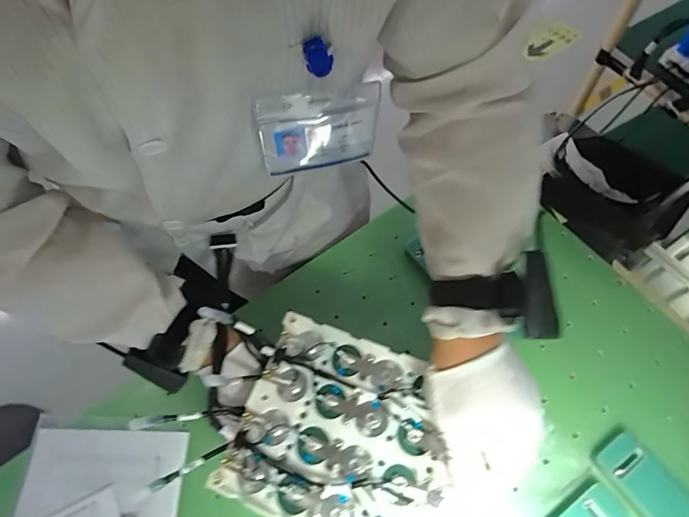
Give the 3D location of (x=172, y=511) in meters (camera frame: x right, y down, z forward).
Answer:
(-0.209, 0.307, 0.497)

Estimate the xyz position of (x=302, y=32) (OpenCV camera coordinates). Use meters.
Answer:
(-0.026, -0.143, 0.259)

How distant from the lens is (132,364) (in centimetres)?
44.3

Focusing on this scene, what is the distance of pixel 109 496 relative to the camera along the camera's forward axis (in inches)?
20.10

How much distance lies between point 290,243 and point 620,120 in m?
0.880

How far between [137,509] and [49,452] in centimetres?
15.2

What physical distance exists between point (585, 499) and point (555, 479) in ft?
0.114

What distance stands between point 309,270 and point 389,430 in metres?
0.304

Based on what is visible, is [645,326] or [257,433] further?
[645,326]

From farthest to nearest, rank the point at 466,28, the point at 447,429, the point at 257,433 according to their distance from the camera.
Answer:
the point at 257,433
the point at 447,429
the point at 466,28

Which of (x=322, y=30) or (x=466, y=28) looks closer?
(x=322, y=30)

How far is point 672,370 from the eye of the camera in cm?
52.3

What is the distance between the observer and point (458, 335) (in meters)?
0.333

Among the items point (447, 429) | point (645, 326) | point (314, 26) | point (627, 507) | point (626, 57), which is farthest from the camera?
point (626, 57)

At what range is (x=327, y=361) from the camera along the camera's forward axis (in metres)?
0.421

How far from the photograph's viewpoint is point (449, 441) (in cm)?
34.7

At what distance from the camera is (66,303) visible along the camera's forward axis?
1.188ft

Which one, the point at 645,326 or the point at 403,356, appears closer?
the point at 403,356

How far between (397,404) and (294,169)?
0.237 meters

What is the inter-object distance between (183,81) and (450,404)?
1.022ft

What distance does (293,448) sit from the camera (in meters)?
0.387

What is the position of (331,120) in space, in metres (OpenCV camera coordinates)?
(-0.010, -0.108, 0.320)

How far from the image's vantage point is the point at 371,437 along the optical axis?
38.7 centimetres
